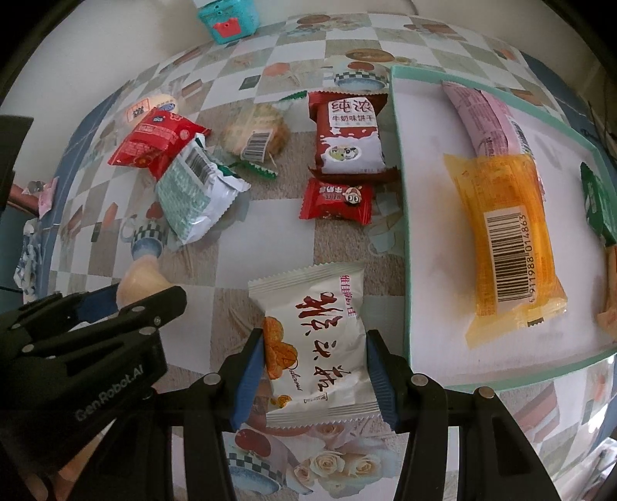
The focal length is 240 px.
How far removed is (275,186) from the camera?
0.15 metres

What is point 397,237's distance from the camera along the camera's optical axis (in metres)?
0.14

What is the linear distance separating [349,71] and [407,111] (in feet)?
0.27

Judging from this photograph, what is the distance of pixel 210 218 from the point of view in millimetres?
139

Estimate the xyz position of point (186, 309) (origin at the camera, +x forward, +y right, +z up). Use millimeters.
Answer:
(150, -89, -27)

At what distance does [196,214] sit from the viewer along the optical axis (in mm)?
131

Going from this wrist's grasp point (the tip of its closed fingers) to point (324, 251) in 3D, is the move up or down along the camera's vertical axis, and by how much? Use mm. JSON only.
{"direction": "up", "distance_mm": 49}

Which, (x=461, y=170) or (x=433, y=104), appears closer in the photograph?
(x=461, y=170)

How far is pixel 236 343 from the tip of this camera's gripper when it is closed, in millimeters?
51

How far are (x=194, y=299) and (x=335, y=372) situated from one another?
10.7 cm

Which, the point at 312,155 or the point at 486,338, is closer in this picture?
the point at 486,338

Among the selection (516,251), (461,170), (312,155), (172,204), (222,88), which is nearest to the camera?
(516,251)

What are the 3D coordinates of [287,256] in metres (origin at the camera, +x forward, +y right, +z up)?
(0.145, -0.015, 0.009)

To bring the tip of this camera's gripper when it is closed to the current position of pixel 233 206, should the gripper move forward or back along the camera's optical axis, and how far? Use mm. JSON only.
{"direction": "forward", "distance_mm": 28}

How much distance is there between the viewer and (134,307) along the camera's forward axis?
91 mm

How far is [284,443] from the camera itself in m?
0.12

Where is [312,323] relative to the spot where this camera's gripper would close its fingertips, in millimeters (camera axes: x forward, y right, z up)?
(-18, -1, 12)

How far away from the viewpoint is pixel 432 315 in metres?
0.12

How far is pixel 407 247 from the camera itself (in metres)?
0.11

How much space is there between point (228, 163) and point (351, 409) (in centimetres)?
17.4

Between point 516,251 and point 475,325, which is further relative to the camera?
point 475,325

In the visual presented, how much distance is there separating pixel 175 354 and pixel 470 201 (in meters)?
0.21

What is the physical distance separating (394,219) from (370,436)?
0.14m

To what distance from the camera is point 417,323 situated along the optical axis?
124 millimetres

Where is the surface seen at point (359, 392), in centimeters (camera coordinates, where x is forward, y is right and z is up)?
(10.4, 2.3, -6.0)

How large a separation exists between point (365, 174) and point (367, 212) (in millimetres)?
23

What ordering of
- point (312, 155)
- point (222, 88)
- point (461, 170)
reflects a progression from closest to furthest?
point (461, 170) → point (312, 155) → point (222, 88)
